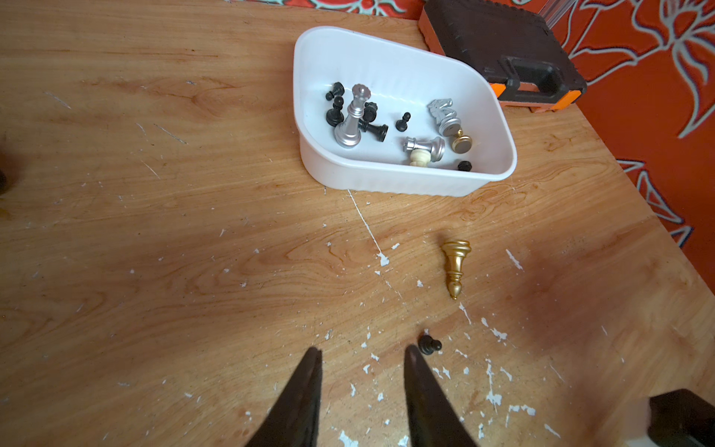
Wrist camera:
If we only count the gripper's forward direction, how far is the white storage box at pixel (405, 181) from the fingertips in meters? A rough figure will do. Number only. 0.18
Sideways, where's the black pawn compared to the fingertips in meters? A rough figure will do. 0.06 to the right
Are the gripper fingertips closer than 0.1 meters to the gold bishop? (yes/no) No.
